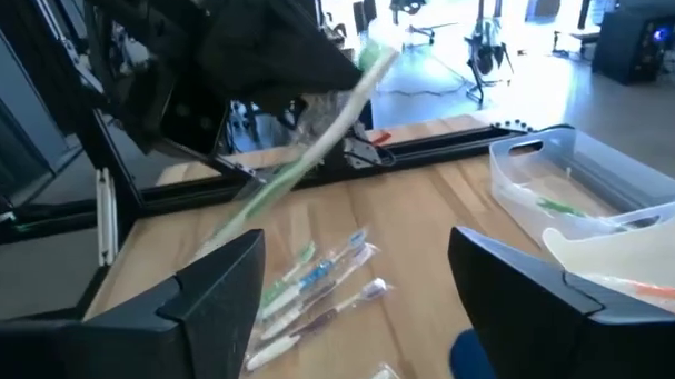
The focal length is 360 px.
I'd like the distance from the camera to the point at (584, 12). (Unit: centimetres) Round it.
It's 350 cm away.
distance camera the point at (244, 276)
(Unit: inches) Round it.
The camera is 3 in from the point at (244, 276).
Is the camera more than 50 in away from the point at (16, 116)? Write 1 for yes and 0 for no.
1
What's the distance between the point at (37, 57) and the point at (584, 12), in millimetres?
They're about 4409 mm apart.
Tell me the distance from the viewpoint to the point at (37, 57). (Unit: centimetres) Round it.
47 cm, roughly.
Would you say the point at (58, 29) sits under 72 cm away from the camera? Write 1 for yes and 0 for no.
1
